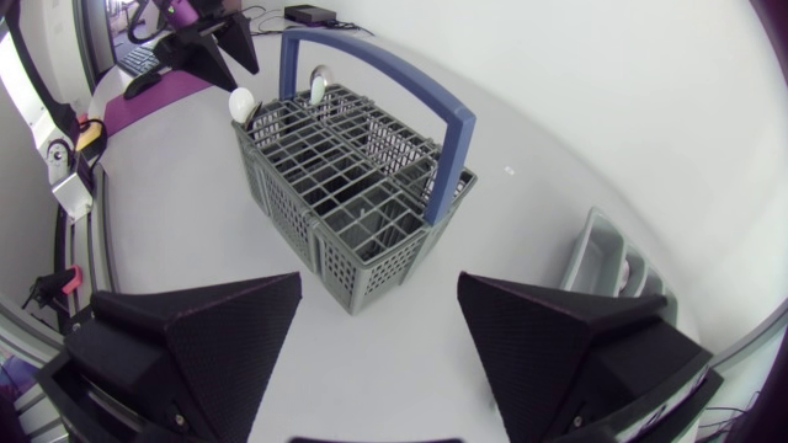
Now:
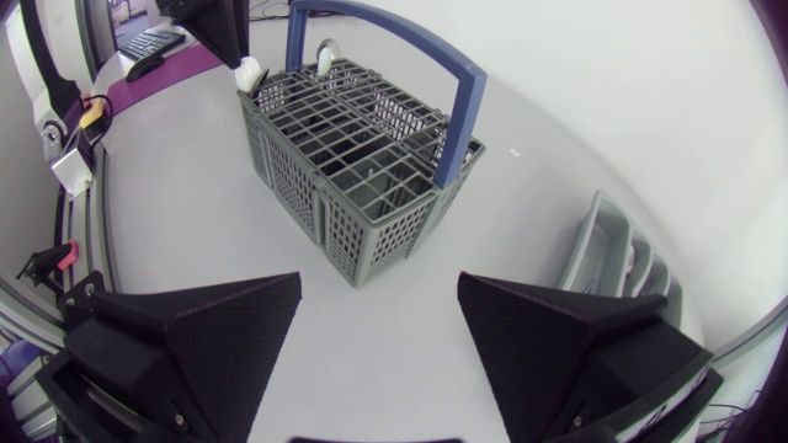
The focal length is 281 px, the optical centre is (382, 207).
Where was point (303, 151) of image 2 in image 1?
[297, 190]
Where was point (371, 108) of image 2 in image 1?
[363, 141]
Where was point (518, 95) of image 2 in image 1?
[514, 109]
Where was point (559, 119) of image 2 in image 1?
[555, 133]
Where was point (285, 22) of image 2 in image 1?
[279, 40]
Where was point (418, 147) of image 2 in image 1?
[409, 181]
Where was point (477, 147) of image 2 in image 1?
[468, 177]
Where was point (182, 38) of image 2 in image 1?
hidden
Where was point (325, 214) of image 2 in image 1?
[320, 249]
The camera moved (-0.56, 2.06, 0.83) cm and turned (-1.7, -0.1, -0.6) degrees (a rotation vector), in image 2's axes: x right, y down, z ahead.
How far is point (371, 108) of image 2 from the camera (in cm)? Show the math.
In image 1: (363, 141)
Lens distortion: small
Corrected for the turn = (363, 141) rotated by (1.7, 0.1, 0.6) degrees = (364, 132)
Disparity in y = 132 - 108 = 24 px
Pixels from centre = 132 - 207 = -75 px
Depth = (focal length * move down - pixels from centre * move ahead) / disparity = (281 * 2.06 - (-75) * 0.83) / 24 = (578.86 - (-62.25)) / 24 = 641.11 / 24 = 26.7 cm
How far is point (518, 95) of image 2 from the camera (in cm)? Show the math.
In image 1: (514, 109)
Lens distortion: too large to triangulate
Depth by eye ≈ 64.3 cm
